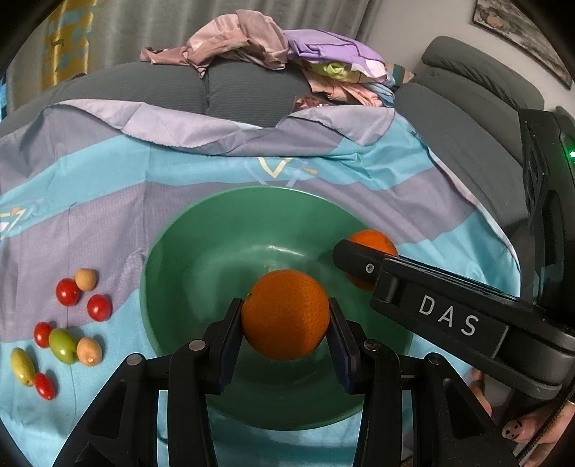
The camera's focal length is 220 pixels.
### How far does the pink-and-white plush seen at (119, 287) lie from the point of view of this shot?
pink-and-white plush not found

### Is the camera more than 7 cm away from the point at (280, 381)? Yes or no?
yes

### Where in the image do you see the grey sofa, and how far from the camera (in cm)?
(252, 90), 43.3 cm

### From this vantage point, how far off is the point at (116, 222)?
21.1 cm

